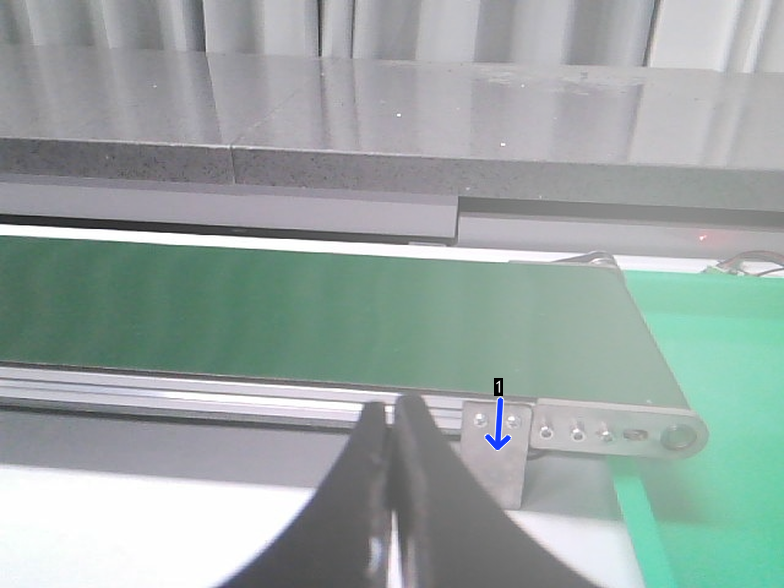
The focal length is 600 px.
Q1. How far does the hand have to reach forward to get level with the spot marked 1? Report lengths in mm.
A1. 158 millimeters.

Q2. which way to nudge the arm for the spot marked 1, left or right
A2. Right.

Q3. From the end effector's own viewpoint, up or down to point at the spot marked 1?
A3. Down.

